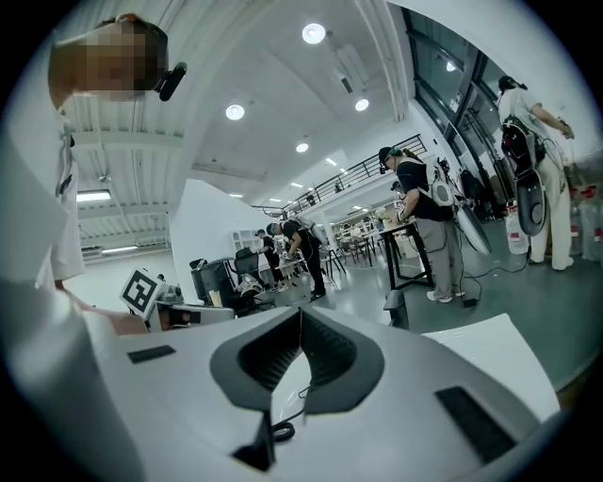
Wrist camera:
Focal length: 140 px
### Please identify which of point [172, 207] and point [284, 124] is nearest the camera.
point [172, 207]

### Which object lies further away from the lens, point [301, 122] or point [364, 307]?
point [301, 122]

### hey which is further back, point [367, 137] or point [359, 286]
point [367, 137]

